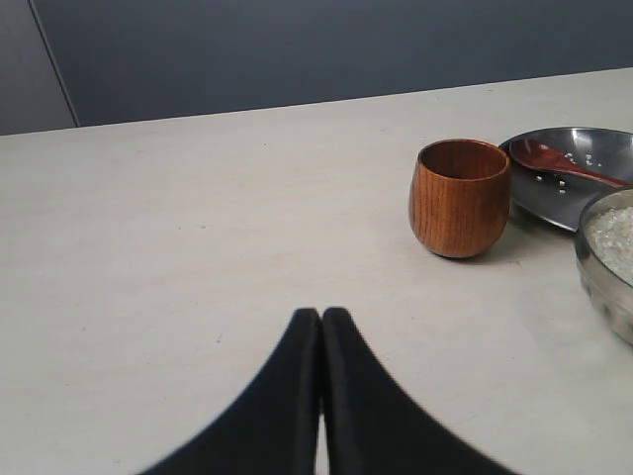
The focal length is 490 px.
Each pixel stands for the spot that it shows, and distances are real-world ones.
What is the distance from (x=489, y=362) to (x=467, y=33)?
2.348 feet

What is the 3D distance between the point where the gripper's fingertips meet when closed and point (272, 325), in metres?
0.229

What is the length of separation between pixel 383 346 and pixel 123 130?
476 mm

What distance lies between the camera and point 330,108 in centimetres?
65.1

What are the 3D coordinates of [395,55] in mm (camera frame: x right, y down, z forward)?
(144, -287, 880)

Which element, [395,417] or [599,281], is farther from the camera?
[599,281]

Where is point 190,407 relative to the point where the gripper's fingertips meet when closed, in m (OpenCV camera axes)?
(-0.076, 0.083, 0.174)

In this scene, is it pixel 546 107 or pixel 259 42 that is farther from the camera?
pixel 259 42

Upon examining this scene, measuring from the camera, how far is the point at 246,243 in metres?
0.420

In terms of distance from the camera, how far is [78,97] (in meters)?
0.912

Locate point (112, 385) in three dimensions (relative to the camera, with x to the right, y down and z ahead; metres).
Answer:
(-0.128, 0.107, 0.311)

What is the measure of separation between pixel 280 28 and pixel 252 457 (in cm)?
86.1

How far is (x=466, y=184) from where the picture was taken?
1.100ft

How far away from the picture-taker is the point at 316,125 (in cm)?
61.0

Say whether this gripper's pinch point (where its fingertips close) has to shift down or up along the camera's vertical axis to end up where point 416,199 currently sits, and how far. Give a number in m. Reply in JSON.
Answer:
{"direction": "up", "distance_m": 0.044}

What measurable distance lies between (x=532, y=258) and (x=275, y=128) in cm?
34.9

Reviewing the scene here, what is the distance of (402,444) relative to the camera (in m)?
0.064

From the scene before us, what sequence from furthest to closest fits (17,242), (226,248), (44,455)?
(17,242) > (226,248) > (44,455)

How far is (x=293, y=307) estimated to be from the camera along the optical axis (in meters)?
0.355

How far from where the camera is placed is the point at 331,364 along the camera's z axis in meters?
0.090

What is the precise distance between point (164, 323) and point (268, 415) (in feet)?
0.986

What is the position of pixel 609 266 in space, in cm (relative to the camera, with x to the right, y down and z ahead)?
(17.3, 3.0, 28.9)

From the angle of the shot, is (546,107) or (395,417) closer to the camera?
(395,417)

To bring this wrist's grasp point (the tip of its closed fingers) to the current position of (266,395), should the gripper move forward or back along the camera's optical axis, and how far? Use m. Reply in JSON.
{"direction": "back", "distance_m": 0.042}

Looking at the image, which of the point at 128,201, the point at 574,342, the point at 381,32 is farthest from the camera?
the point at 381,32

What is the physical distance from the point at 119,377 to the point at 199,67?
0.678 m

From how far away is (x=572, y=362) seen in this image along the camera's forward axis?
29.9cm
